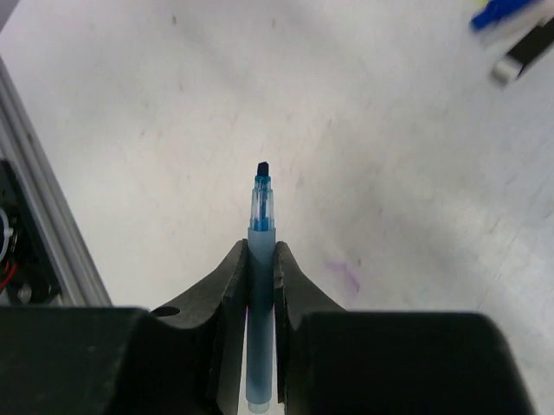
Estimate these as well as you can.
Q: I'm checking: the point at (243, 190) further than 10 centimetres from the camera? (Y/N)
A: Y.
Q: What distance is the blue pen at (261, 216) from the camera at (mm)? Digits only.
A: 132
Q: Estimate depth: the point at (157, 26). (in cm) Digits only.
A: 31.4
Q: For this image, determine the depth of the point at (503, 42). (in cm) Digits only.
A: 18.7
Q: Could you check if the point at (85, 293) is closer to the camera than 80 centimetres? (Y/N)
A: Y.
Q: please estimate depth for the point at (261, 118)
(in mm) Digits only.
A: 253
